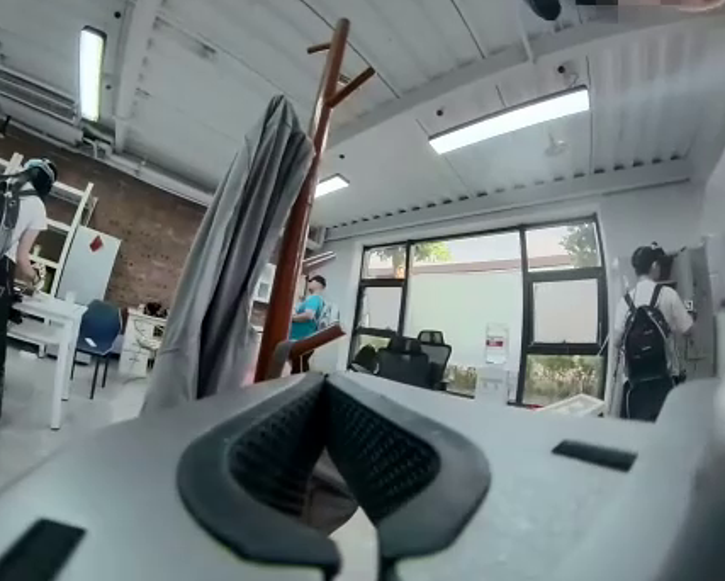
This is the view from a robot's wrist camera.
[INFO] nearer item, point (x=416, y=180) vs point (x=204, y=135): point (x=204, y=135)
[INFO] more distant: point (x=265, y=136) or point (x=374, y=327): point (x=374, y=327)
[INFO] point (x=403, y=320) vs point (x=150, y=148) closest: point (x=150, y=148)
[INFO] depth at point (x=550, y=124): 1.8 m
[INFO] Euclidean point (x=403, y=320)–point (x=550, y=124): 3.3 m
[INFO] distance point (x=416, y=180) to point (x=265, y=136): 3.2 m
